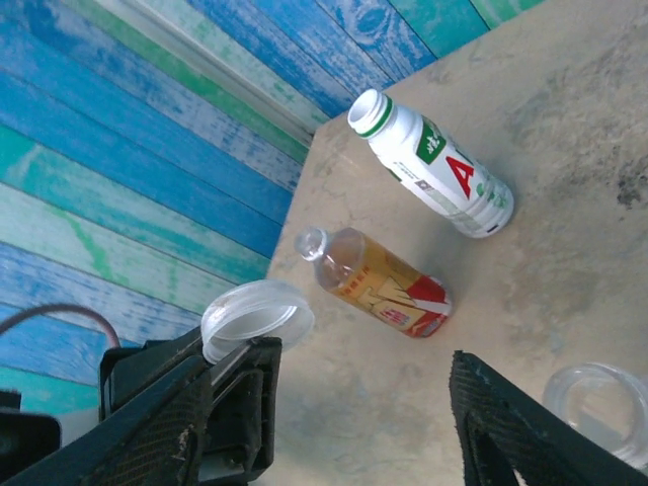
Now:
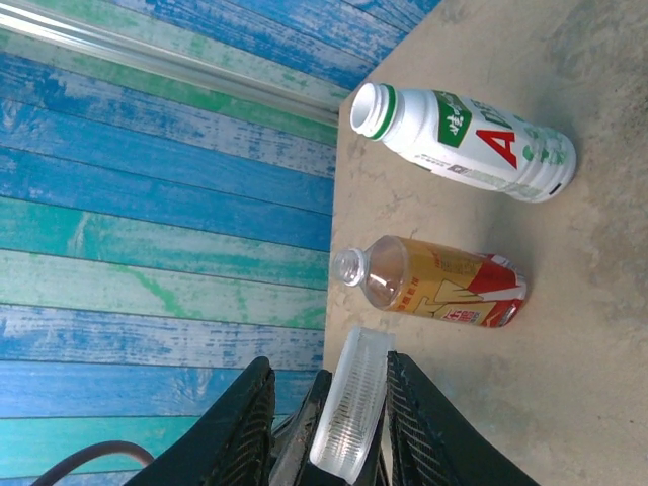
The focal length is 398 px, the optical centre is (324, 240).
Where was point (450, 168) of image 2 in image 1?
[417, 182]
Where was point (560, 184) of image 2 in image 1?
[497, 225]
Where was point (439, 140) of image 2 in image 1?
[417, 153]
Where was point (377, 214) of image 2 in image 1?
[329, 228]
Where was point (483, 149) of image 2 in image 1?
[448, 173]
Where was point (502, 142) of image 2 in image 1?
[463, 173]
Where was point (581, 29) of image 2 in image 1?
[536, 113]
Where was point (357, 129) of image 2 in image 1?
[354, 123]
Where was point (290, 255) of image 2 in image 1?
[233, 250]
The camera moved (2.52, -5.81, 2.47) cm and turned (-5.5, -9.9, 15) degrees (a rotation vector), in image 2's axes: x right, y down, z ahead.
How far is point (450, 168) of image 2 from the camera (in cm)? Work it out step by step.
Same point in image 1: (417, 182)
Lens distortion: small
Corrected for the turn = (417, 182) rotated by (5.5, 9.9, -15) degrees = (470, 105)
Shift in y = 105 - 168 = -63 px
Pixels from centre = 105 - 240 = -135 px
Depth = (focal length * move down - pixels from centre * move ahead) / shift = (398 * (-5.81) - (-135) * 2.47) / (-63) = (-2312.38 - (-333.45)) / (-63) = -1978.93 / (-63) = 31.4 cm
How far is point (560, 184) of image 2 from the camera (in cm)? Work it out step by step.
Same point in image 1: (497, 225)
Lens distortion: small
Corrected for the turn = (497, 225) rotated by (5.5, 9.9, -15) degrees = (572, 124)
Shift in y = 124 - 184 = -60 px
Pixels from centre = 124 - 240 = -116 px
Depth = (focal length * move down - pixels from centre * move ahead) / shift = (398 * (-5.81) - (-116) * 2.47) / (-60) = (-2312.38 - (-286.52)) / (-60) = -2025.86 / (-60) = 33.8 cm
